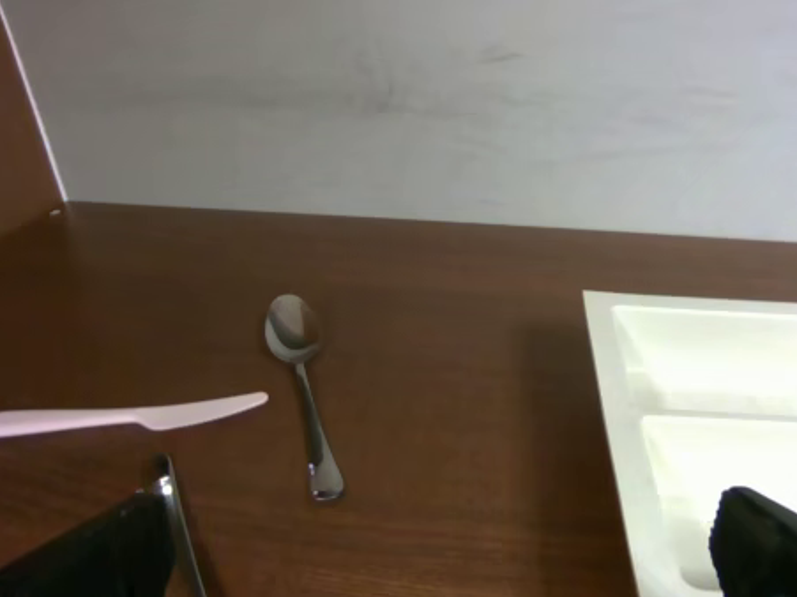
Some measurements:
(1) On which side, left or right, of the fingers is the spoon seen at <290, 324>? Reply in plain English.
Solution: Left, no doubt.
(2) how far from the white knife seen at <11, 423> are the gripper tips right now
In cm, please. Reply in plain English.
Solution: I'd put it at 38.1 cm.
(3) Tell me how much farther the gripper must advance to line up with the spoon seen at <290, 324>. In cm, please. Reply in plain English.
Solution: 30.7 cm along the approach axis.
